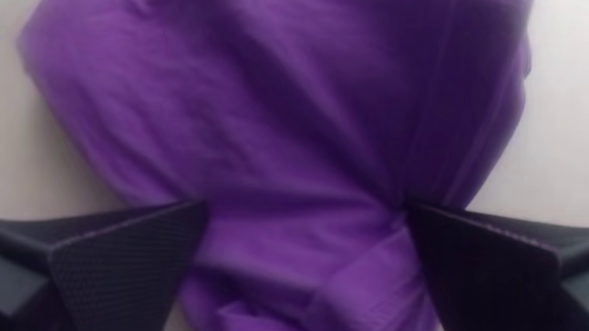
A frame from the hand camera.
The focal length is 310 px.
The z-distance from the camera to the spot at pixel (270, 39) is 10.2 centimeters.
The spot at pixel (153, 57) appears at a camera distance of 11.4 centimeters.
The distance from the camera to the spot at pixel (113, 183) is 10.9 centimeters.
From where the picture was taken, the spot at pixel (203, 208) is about 10.5 centimeters away.
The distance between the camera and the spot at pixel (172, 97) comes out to 11.2 centimeters.
